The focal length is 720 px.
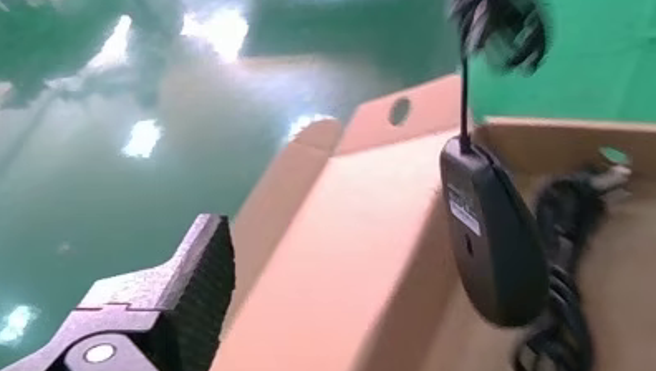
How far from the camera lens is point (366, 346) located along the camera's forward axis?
409 mm

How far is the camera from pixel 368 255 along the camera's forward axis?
49.8cm

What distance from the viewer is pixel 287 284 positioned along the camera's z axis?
20.42 inches

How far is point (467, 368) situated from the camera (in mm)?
416

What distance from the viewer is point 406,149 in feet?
1.786

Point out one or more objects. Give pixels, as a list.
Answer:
- mouse [492, 234]

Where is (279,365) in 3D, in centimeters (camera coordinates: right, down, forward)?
(-3.1, 11.8, 47.5)

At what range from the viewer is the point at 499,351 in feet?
1.352

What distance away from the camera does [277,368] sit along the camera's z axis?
1.557ft

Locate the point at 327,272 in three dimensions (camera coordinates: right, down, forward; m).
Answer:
(0.001, 0.061, 0.506)

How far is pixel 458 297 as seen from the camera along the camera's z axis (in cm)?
44.7
